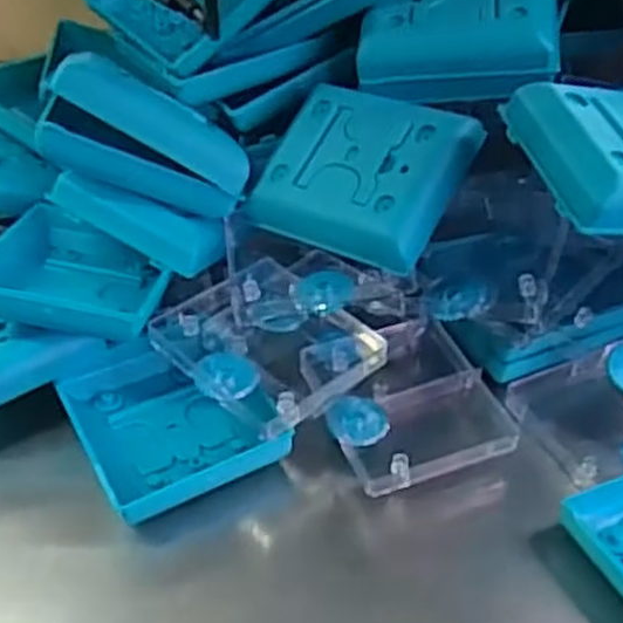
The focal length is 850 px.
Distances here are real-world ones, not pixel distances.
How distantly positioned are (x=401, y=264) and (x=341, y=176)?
59 millimetres

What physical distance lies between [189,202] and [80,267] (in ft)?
0.246

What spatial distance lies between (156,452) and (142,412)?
0.102 ft

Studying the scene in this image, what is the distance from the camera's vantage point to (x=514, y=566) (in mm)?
398

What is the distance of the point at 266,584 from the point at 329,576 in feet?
0.102

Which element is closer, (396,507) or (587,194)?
(587,194)

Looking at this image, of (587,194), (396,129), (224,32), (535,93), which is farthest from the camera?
(224,32)

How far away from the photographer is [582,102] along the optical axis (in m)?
0.409

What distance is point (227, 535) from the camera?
42.6 cm

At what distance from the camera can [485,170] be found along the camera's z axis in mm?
521

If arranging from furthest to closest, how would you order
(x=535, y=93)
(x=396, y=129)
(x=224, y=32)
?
(x=224, y=32)
(x=396, y=129)
(x=535, y=93)

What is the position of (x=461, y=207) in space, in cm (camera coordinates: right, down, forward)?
(9.2, -6.3, 52.4)

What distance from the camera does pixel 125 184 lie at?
487mm

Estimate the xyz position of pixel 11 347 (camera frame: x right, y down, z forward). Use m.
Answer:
(-0.158, 0.019, 0.455)

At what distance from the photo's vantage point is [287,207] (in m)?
0.468

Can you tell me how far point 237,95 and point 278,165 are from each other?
6.6 cm

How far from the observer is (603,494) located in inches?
16.27

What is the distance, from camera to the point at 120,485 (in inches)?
16.77

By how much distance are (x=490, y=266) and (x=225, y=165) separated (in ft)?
0.555

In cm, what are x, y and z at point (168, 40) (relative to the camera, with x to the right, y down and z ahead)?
(-8.5, -16.0, 52.0)

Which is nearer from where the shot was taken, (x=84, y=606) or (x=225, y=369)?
(x=84, y=606)

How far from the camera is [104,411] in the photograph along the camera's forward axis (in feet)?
1.533

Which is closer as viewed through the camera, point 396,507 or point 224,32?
point 396,507
